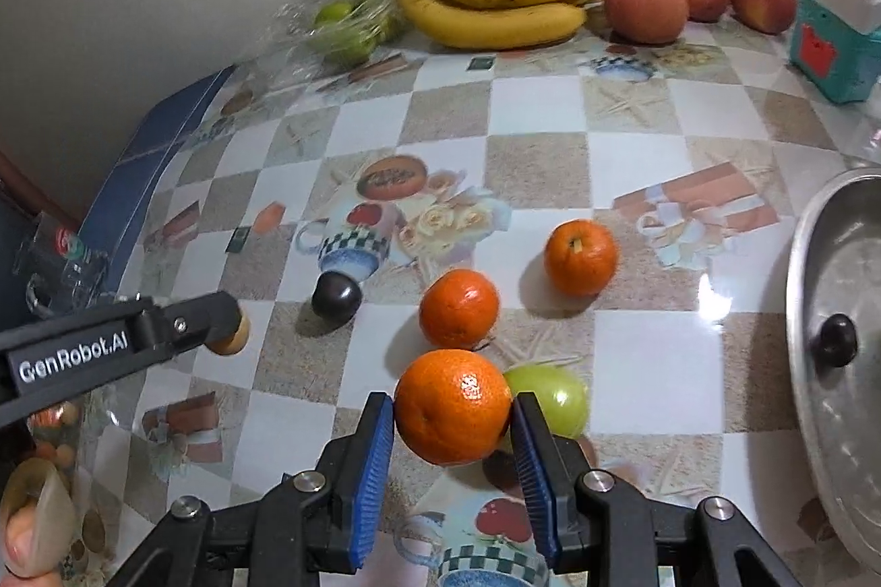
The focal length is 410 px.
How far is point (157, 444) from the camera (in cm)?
24.3
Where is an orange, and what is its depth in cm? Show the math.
Pixel: (451, 399)
Edges: (452, 350), (452, 464)
Apparent size = 464 - 350 = 114 px
Actual size ≈ 3.4 cm
Distance = focal length · actual size / apparent size = 410 · 3.4 / 114 = 12.2 cm
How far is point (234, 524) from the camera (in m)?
0.064
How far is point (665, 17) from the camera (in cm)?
23.4
